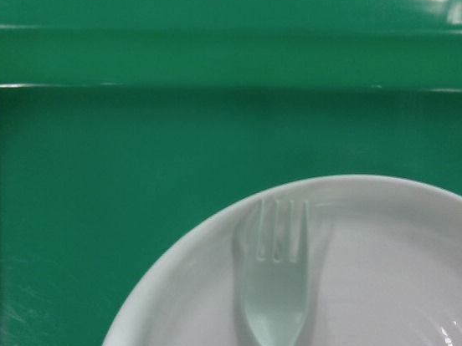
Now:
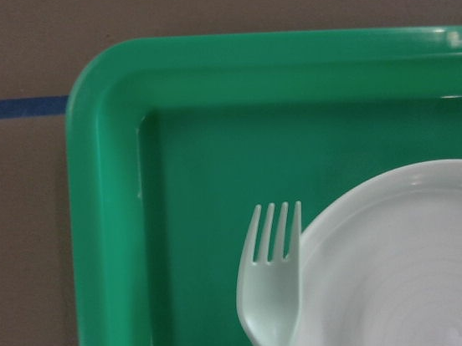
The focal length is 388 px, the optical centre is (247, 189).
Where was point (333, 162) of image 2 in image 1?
[226, 169]
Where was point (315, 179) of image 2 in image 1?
[201, 189]
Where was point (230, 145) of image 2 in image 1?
[91, 139]
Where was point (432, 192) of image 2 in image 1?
[348, 217]
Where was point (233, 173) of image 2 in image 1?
[94, 176]
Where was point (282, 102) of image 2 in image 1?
[162, 85]
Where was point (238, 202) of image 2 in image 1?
[98, 214]
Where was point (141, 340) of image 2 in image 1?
out of view
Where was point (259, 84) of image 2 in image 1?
[117, 59]
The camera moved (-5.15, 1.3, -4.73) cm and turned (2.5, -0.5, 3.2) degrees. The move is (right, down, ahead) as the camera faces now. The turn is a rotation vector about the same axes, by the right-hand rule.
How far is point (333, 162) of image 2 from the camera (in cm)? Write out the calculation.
In image 1: (226, 169)
Lens distortion: small
With the camera's turn undone = (226, 169) rotated by (-2.5, 0.5, -3.2) degrees = (229, 187)
Parallax in x = 229 − 333 = -104 px
Pixels from centre = 229 − 247 = -18 px
Depth = (focal length × move right − pixels from centre × move ahead) / parallax = (388 × (-5.15) − (-18) × (-4.73)) / (-104) = (-1998.2 − 85.14) / (-104) = -2083.34 / (-104) = 20.0 cm
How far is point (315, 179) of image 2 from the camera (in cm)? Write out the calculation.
In image 1: (201, 189)
Lens distortion: small
With the camera's turn undone = (201, 189) rotated by (-2.5, 0.5, -3.2) degrees = (205, 208)
Parallax in x = 205 − 315 = -110 px
Pixels from centre = 205 − 247 = -42 px
Depth = (focal length × move right − pixels from centre × move ahead) / parallax = (388 × (-5.15) − (-42) × (-4.73)) / (-110) = (-1998.2 − 198.66) / (-110) = -2196.86 / (-110) = 20.0 cm
